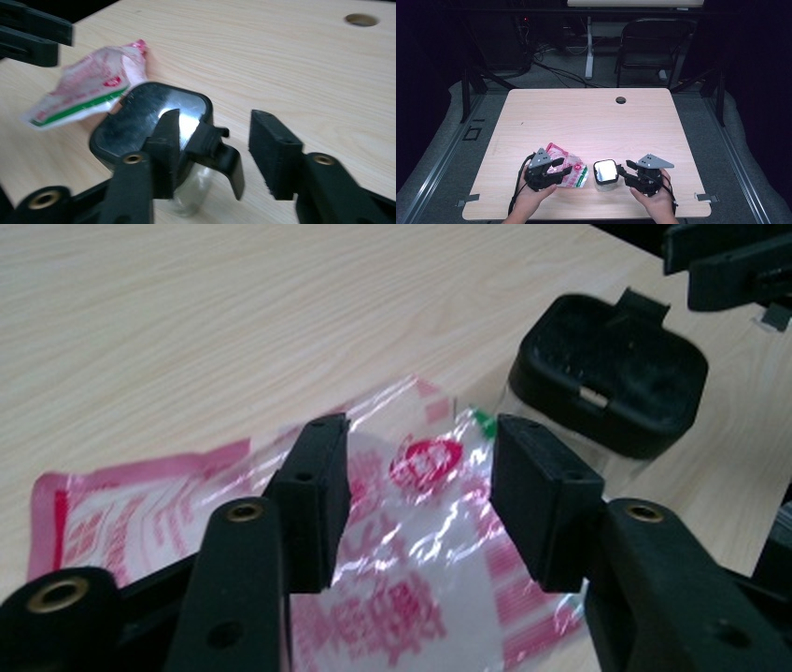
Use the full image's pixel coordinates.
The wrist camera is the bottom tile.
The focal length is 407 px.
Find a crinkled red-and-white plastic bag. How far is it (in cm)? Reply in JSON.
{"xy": [140, 512], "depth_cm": 19.9}
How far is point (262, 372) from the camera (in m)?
0.266
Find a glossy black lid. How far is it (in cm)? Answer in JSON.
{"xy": [606, 379], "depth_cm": 16.6}
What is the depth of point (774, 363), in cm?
34.1
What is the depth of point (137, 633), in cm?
6.1
